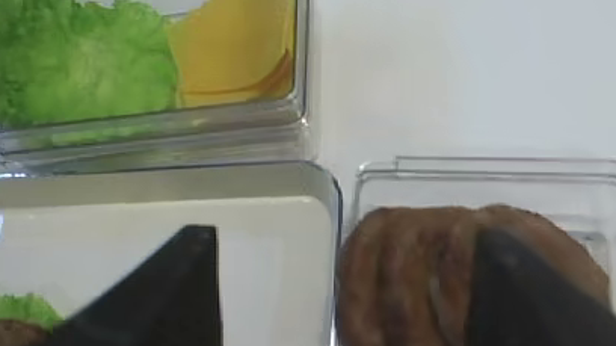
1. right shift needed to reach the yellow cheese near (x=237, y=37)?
No.
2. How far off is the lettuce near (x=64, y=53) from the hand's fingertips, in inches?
~15.9 in.
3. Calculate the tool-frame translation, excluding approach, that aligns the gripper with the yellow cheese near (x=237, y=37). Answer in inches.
Left by 2.6 in; down by 1.9 in.
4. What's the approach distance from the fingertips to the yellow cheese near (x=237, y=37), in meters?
~0.340 m.
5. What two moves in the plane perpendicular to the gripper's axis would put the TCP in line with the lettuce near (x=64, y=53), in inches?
Left by 7.1 in; down by 2.5 in.
